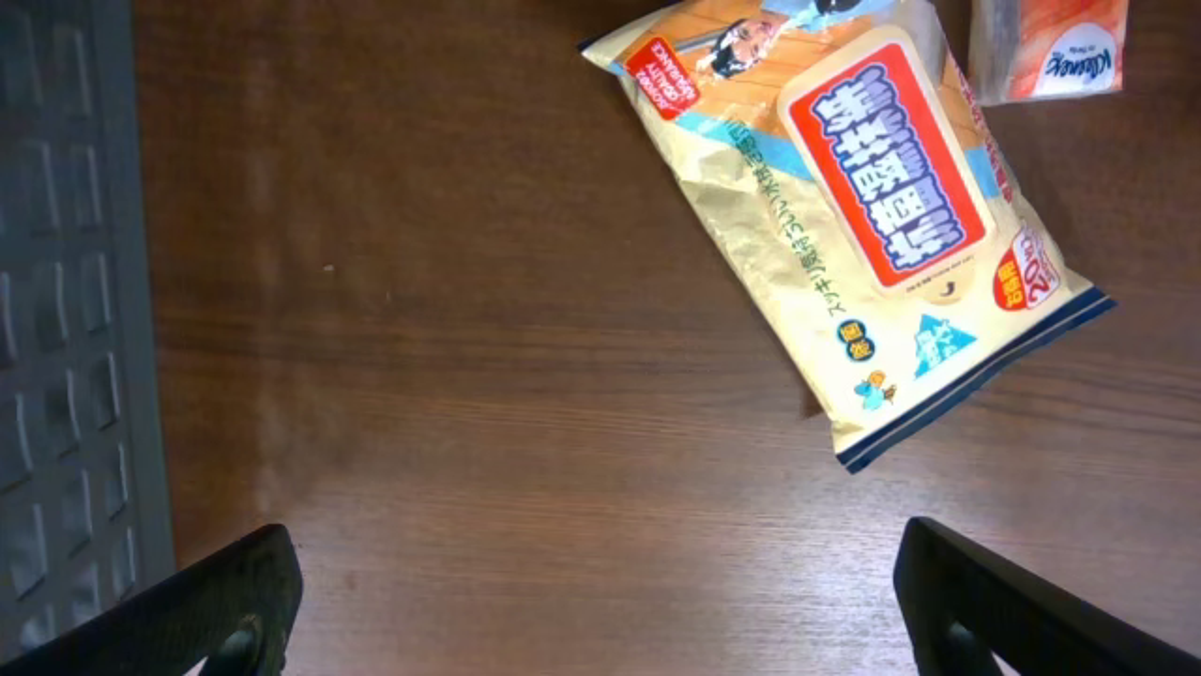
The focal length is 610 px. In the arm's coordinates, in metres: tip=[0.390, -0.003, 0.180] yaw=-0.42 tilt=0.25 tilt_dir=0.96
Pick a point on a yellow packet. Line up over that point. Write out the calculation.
Yellow packet: at (807, 109)
Spot straight below the gripper: (581, 326)
Offset right in the picture ~ 0.086 m
Offset up in the picture ~ 0.091 m
Picture right, in the arm's axes = (cos(yaw), sin(yaw)) = (cos(-0.42), sin(-0.42)) = (0.913, -0.408)
Picture up, in the arm's axes = (-sin(yaw), cos(yaw)) = (0.408, 0.913)
Move = offset right * picture right + offset up * picture up = 0.086 * (0.913, -0.408) + 0.091 * (0.408, 0.913) = (0.116, 0.048) m
New position = tip + move = (0.390, -0.003) + (0.116, 0.048) = (0.506, 0.045) m
Length of the move = sqrt(0.116**2 + 0.048**2) = 0.126 m
Lined up already (within 0.02 m)? 0.126 >= 0.02, so no
